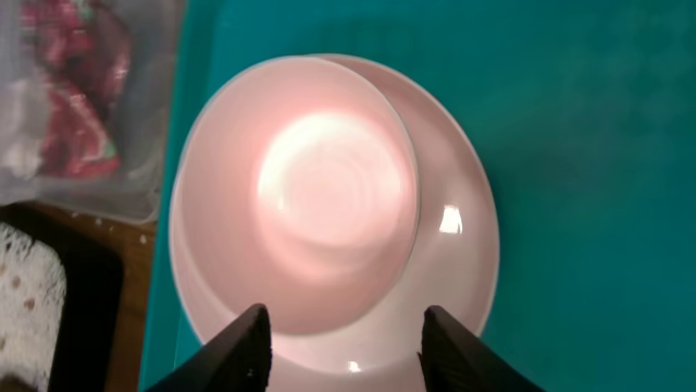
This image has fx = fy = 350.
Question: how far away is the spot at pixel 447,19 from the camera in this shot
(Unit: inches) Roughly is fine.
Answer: Around 7in

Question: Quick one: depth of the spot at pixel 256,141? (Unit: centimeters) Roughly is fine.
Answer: Around 19cm

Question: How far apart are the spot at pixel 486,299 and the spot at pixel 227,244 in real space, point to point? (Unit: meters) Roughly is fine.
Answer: Around 0.13m

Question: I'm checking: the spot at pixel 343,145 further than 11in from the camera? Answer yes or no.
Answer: No

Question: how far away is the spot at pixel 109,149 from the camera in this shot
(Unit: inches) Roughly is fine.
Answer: Around 10in

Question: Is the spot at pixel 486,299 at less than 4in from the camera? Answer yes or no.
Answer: No

